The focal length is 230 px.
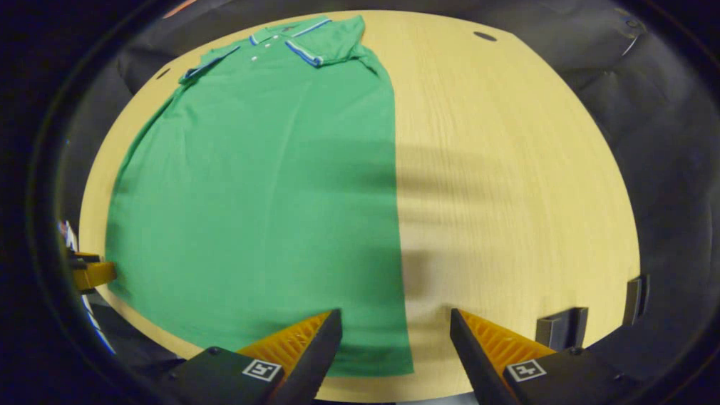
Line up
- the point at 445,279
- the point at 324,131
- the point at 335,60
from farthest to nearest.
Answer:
1. the point at 335,60
2. the point at 324,131
3. the point at 445,279

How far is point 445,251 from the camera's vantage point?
147 mm

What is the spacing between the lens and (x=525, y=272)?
0.14 m

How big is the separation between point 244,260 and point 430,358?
15.4cm

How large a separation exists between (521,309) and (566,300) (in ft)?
0.18

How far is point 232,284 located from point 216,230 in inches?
1.93

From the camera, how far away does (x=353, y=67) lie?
22.3 cm

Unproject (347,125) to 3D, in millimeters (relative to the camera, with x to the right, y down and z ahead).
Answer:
(-12, -75, 188)

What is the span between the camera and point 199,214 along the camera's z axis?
16.0 cm

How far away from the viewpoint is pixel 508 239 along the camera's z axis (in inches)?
5.74

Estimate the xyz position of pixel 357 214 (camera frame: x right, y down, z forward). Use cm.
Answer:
(-0.2, 0.9, 15.9)

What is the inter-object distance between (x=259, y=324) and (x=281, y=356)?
6.4cm

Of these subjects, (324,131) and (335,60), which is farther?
(335,60)

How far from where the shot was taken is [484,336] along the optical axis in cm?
8.8

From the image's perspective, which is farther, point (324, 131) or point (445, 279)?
point (324, 131)

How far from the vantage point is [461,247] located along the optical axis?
0.15m

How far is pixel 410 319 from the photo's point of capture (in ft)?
0.43

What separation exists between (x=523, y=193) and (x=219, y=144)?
282 mm

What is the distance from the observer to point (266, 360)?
2.95 inches

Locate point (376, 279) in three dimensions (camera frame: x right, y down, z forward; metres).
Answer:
(0.010, 0.057, 0.142)

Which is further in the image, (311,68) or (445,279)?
(311,68)

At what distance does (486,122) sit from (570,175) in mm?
116

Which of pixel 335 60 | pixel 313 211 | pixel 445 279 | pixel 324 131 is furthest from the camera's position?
pixel 335 60
